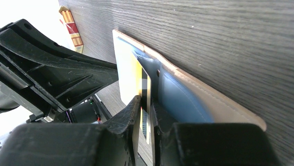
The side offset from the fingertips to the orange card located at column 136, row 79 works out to 8 millimeters left.
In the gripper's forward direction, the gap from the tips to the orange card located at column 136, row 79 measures 17 millimeters.
